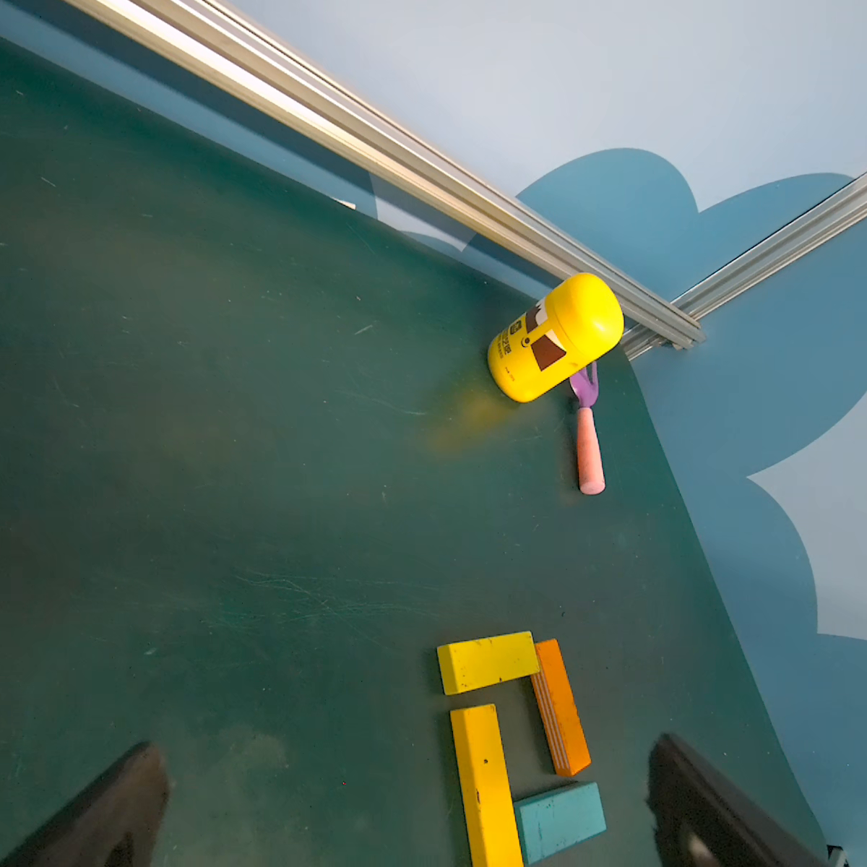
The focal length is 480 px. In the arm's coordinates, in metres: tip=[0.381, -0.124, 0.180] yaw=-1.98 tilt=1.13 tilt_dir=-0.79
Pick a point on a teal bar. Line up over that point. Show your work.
Teal bar: at (557, 817)
Where the gripper would land: (169, 750)
Error right in the picture ≈ 0.246 m
Error up in the picture ≈ -0.033 m
Picture right, in the arm's axes = (cos(yaw), sin(yaw)) = (cos(-1.98), sin(-1.98)) = (-0.398, -0.917)
Picture up, in the arm's axes = (-sin(yaw), cos(yaw)) = (0.917, -0.398)
Move = error right × picture right + error up × picture up = 0.246 × (-0.398, -0.917) + (-0.033) × (0.917, -0.398) = (-0.128, -0.212) m
New position = tip + move = (0.381, -0.124) + (-0.128, -0.212) = (0.253, -0.336) m
Distance to move = √((-0.128)² + (-0.212)²) = 0.248 m
Lined up before the move (within 0.02 m)? 0.248 ≥ 0.02, so no
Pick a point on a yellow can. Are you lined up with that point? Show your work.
Yellow can: at (567, 329)
Where the gripper would land: (169, 750)
Error right in the picture ≈ 0.228 m
Error up in the picture ≈ 0.293 m
Picture right, in the arm's axes = (cos(yaw), sin(yaw)) = (cos(-1.98), sin(-1.98)) = (-0.398, -0.917)
Picture up, in the arm's axes = (-sin(yaw), cos(yaw)) = (0.917, -0.398)
Move = error right × picture right + error up × picture up = 0.228 × (-0.398, -0.917) + 0.293 × (0.917, -0.398) = (0.178, -0.326) m
New position = tip + move = (0.381, -0.124) + (0.178, -0.326) = (0.559, -0.450) m
Distance to move = √(0.178² + (-0.326)²) = 0.371 m
Lined up (within 0.02 m)? 0.371 ≥ 0.02, so no
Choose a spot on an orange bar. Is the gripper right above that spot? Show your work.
Orange bar: at (567, 742)
Where the gripper would land: (169, 750)
Error right in the picture ≈ 0.267 m
Error up in the picture ≈ 0.008 m
Picture right, in the arm's axes = (cos(yaw), sin(yaw)) = (cos(-1.98), sin(-1.98)) = (-0.398, -0.917)
Picture up, in the arm's axes = (-sin(yaw), cos(yaw)) = (0.917, -0.398)
Move = error right × picture right + error up × picture up = 0.267 × (-0.398, -0.917) + 0.008 × (0.917, -0.398) = (-0.099, -0.248) m
New position = tip + move = (0.381, -0.124) + (-0.099, -0.248) = (0.282, -0.372) m
Distance to move = √((-0.099)² + (-0.248)²) = 0.267 m
Lined up (within 0.02 m)? 0.267 ≥ 0.02, so no
